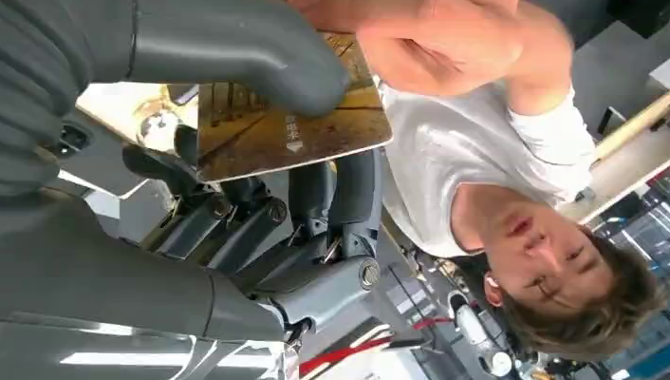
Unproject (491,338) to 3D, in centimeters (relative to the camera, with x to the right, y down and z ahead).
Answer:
(64.7, 61.7, 168.5)

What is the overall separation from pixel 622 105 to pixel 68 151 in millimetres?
2788

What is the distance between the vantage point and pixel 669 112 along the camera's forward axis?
234.7 cm

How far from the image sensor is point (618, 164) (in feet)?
8.16

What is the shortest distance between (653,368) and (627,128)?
10.196ft

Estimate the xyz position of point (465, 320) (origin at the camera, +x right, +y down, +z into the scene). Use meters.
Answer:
(0.550, 0.551, 1.719)

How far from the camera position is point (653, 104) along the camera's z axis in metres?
2.13

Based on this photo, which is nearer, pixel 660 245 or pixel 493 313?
pixel 493 313

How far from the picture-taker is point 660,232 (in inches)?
164.10

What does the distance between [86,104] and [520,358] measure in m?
1.78

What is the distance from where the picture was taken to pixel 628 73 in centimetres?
242.0

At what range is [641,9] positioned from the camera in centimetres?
232.8

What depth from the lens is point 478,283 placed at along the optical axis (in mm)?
1857

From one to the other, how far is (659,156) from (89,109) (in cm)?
294.6

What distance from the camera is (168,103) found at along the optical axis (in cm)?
50.4

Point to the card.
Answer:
(292, 121)
